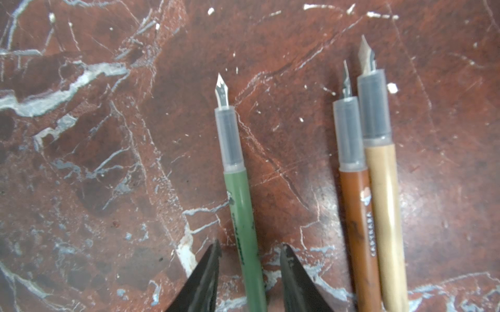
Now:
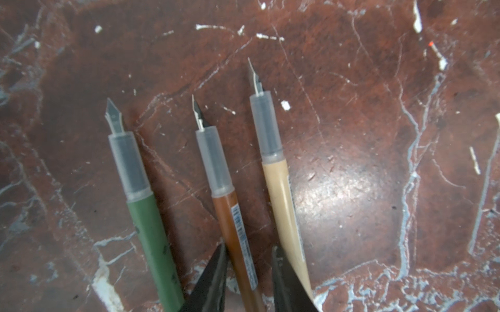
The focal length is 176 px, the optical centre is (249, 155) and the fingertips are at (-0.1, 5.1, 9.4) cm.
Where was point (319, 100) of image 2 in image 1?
[433, 84]
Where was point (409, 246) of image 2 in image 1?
out of view
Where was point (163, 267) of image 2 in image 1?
[250, 243]
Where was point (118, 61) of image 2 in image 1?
[225, 40]
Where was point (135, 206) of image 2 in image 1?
[231, 178]
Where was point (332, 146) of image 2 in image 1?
[444, 135]
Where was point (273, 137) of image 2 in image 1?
[382, 118]
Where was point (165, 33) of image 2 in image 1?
[273, 13]
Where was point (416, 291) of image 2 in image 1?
out of view
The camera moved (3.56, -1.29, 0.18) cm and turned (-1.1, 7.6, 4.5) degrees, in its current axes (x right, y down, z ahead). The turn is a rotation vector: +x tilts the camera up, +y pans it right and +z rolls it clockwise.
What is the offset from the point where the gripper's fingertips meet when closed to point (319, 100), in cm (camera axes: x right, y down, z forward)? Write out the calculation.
Match in image 1: (433, 84)
Lens distortion: small
Corrected for the turn = (433, 84) rotated by (1.1, -7.6, -4.5) degrees = (386, 76)
Disparity in x = 386 - 319 = 67 px
Pixels from centre = 386 - 249 = 137 px
Depth = (focal length * move right - pixels from centre * move ahead) / disparity = (176 * 3.56 - 137 * 0.18) / 67 = (626.56 - 24.66) / 67 = 601.9 / 67 = 9.0 cm
Right of the camera ~ 3.6 cm
Down from the camera ~ -2.6 cm
Offset = (right, down, depth) - fingertips = (3.6, -2.6, 9.0) - (-0.1, 5.1, 9.4) = (3.7, -7.7, -0.4) cm
Would the fingertips close on that exact spot? no
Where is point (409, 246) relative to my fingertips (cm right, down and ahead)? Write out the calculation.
Match in image 1: out of view, so can't triangulate
Depth ~ 9.9 cm
Right of the camera ~ 9.1 cm
Down from the camera ~ 4.8 cm
Offset = (right, down, depth) - fingertips = (9.1, 4.8, 9.9) - (-0.1, 5.1, 9.4) = (9.2, -0.3, 0.5) cm
Would the fingertips close on that exact spot? no
